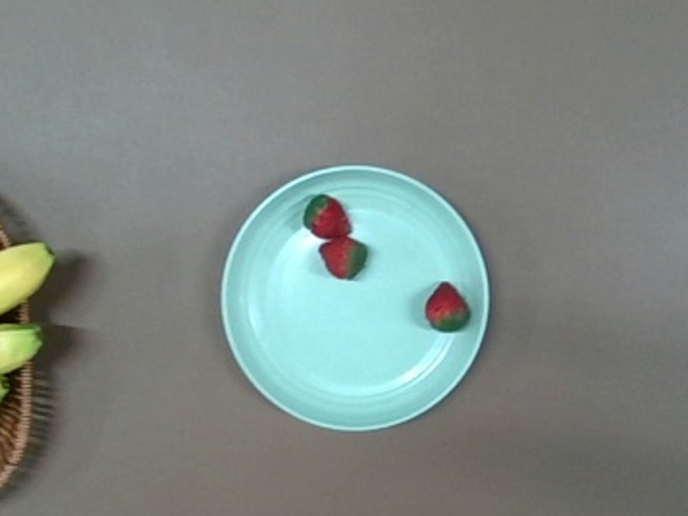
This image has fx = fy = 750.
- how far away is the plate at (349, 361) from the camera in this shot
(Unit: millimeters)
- 581 mm.
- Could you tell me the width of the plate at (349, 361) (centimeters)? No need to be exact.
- 20 cm.
